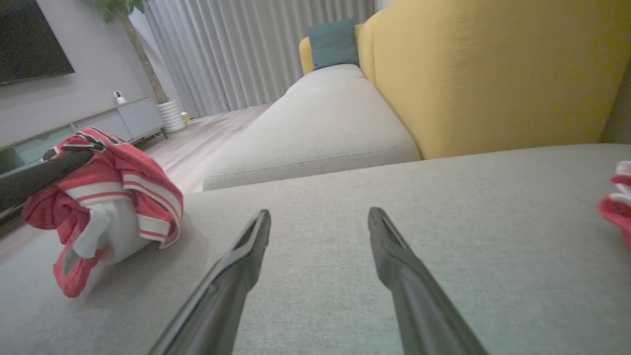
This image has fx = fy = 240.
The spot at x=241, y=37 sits 322 centimeters from the camera.
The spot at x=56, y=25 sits 205 centimeters from the camera.
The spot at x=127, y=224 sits 25 centimeters from the camera.
